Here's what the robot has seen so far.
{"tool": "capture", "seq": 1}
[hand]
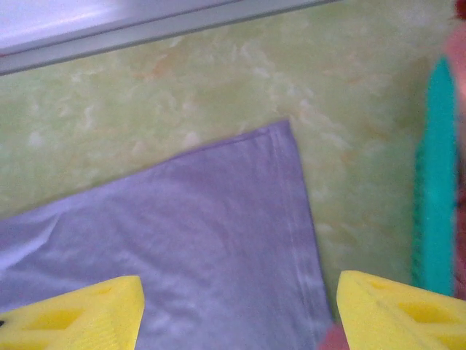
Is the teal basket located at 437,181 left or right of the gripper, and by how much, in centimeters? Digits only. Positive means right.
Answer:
10.7
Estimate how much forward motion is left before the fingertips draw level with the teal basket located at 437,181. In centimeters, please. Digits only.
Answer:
6.6
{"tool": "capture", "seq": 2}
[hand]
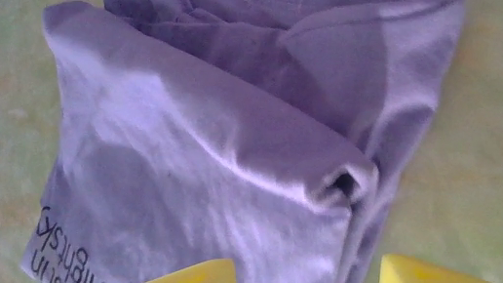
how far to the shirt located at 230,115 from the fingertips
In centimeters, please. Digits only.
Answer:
6.7
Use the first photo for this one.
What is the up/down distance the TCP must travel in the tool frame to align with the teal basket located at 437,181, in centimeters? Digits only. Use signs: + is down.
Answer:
-0.6
